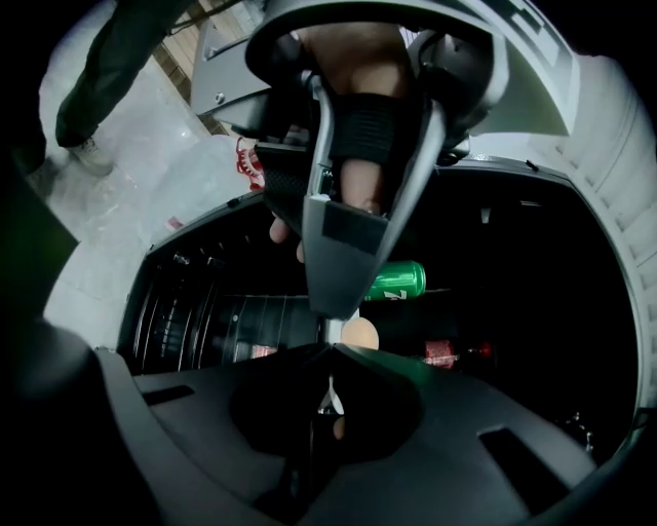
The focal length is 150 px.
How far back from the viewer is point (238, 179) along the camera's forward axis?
1.019 feet

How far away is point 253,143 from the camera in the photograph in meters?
0.276
